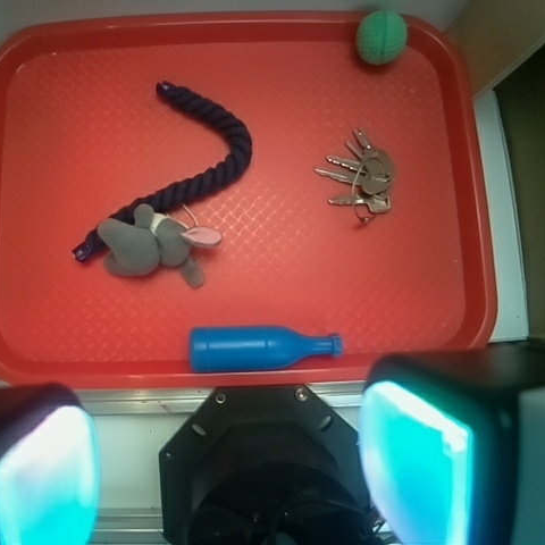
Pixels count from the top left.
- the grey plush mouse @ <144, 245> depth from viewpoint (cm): 27.7
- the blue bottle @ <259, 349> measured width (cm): 3.2
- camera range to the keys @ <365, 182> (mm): 303
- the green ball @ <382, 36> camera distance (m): 0.286
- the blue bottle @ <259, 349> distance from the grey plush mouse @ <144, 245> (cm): 11.3
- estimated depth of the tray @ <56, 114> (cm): 30.6
